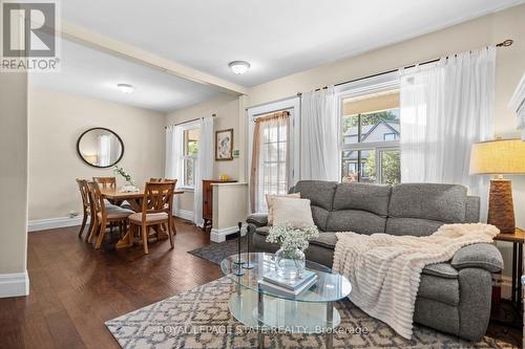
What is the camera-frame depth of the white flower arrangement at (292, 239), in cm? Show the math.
Edge pixels: (267, 234), (317, 237)
Real span parallel to the image plane ≈ 32.4 cm
Span in the image = √((317 − 267)² + (237 − 234)²) = 50 px
Focal length ≈ 250 px
Depth = focal length × real span ÷ span in the image = 250 × 32.4 ÷ 50 = 162.0 cm
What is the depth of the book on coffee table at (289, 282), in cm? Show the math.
Edge pixels: (262, 280), (316, 276)
Real span parallel to the image plane ≈ 33.9 cm
Span in the image = √((316 − 262)² + (280 − 276)²) = 54 px
Depth = focal length × real span ÷ span in the image = 250 × 33.9 ÷ 54 = 156.9 cm
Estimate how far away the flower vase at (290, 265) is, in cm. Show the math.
Edge pixels: (292, 249), (292, 279)
Real span parallel to the image plane ≈ 20.1 cm
Span in the image = 279 − 249 = 30 px
Depth = focal length × real span ÷ span in the image = 250 × 20.1 ÷ 30 = 167.5 cm
